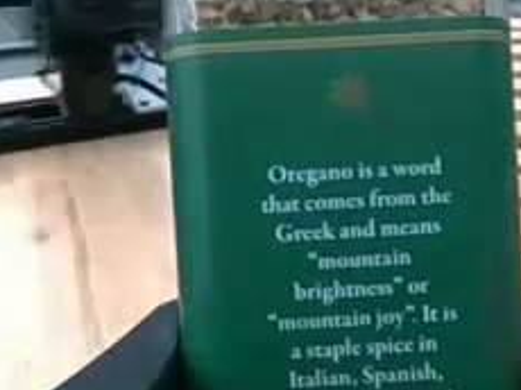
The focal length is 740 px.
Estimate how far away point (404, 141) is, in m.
0.085
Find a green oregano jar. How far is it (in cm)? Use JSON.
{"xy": [349, 248], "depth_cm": 8.5}
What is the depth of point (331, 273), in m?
0.085
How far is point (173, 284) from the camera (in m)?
0.515
